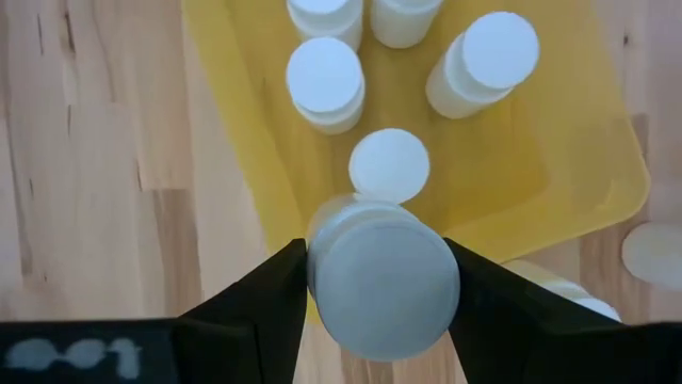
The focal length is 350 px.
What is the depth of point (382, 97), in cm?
23.3
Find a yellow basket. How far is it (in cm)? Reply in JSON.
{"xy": [538, 179], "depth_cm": 23.3}
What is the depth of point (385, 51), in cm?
23.2
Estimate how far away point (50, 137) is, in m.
0.242
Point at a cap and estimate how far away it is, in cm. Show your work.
Position in the image: (389, 156)
Endpoints: (352, 155), (427, 173)
Apparent size = sqrt((427 - 352)^2 + (173 - 155)^2) = 77 px
Real size: about 3.7 cm
Distance = focal length * real size / apparent size = 350 * 3.7 / 77 = 16.8 cm
